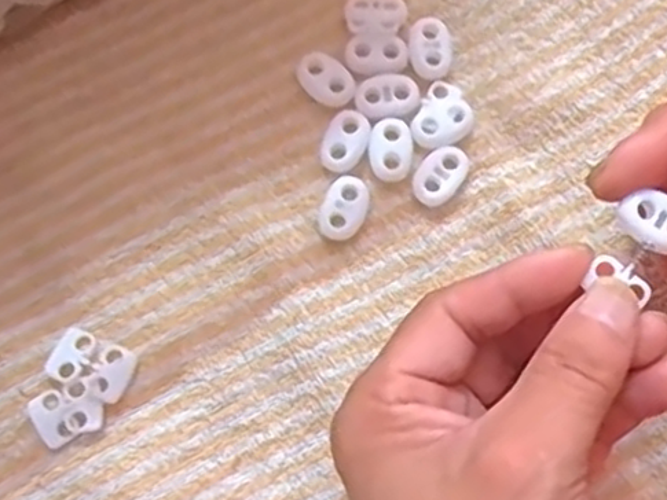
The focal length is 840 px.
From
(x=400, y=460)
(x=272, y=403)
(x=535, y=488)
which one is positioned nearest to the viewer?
(x=535, y=488)

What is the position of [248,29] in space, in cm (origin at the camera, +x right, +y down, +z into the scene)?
(-3.1, -8.0, 30.4)

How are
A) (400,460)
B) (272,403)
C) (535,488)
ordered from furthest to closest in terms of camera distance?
(272,403)
(400,460)
(535,488)

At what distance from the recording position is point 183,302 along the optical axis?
285 mm

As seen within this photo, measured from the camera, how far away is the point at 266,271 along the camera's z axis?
284 millimetres

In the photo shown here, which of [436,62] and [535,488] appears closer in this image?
[535,488]

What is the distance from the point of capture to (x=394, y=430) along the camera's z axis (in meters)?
0.222

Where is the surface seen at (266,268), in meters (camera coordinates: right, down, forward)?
(-0.023, 0.006, 0.284)

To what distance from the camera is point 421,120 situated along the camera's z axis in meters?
0.290

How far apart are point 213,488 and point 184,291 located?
66mm

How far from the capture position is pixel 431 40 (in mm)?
295

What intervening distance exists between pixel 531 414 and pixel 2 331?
0.179 metres

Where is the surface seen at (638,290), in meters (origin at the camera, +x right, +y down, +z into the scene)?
(0.085, 0.011, 0.232)

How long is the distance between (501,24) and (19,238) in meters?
0.187

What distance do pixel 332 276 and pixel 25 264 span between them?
105 millimetres

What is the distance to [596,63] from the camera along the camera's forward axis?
300mm

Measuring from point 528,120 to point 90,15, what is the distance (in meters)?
0.163

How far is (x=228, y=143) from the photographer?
0.295 m

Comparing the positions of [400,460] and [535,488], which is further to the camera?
[400,460]

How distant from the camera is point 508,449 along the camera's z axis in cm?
19.9

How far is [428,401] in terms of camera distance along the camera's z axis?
22.8cm

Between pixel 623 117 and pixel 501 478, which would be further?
pixel 623 117

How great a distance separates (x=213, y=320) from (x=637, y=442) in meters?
0.146
